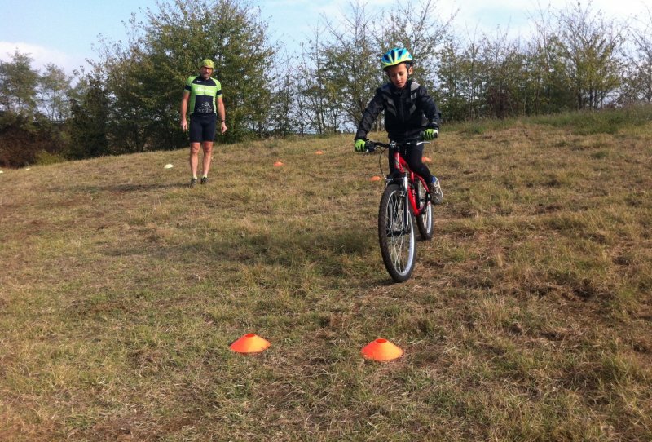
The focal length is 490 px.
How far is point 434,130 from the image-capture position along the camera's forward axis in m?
4.05

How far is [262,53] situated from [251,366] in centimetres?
1910

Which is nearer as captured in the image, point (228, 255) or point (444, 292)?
point (444, 292)

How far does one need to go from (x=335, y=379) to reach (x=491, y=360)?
34.2 inches

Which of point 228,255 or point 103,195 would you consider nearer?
point 228,255

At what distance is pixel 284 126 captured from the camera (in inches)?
850

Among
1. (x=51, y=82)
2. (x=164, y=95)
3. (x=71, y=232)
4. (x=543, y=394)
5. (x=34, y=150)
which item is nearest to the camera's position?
(x=543, y=394)

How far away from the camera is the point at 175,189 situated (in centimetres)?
835

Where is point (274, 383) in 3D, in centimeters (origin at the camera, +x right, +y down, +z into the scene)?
(-29, 90, 272)

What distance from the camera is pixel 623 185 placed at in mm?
6141

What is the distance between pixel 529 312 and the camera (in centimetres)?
318

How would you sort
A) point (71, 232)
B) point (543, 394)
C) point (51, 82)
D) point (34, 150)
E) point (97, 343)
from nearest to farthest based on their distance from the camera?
point (543, 394), point (97, 343), point (71, 232), point (34, 150), point (51, 82)

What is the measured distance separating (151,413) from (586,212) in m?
4.55

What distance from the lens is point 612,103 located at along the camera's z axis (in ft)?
53.1

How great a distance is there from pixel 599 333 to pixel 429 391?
112cm

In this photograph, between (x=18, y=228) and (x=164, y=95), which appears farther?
(x=164, y=95)

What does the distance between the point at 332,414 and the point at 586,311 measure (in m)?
1.84

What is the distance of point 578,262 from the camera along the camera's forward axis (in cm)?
383

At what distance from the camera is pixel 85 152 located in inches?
960

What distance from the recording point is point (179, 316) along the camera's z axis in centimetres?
365

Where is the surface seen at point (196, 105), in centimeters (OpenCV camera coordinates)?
(-215, -191, 810)

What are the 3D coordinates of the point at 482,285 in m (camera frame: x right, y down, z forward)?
(1.20, 0.49, 3.75)

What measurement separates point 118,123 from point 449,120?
1569 centimetres
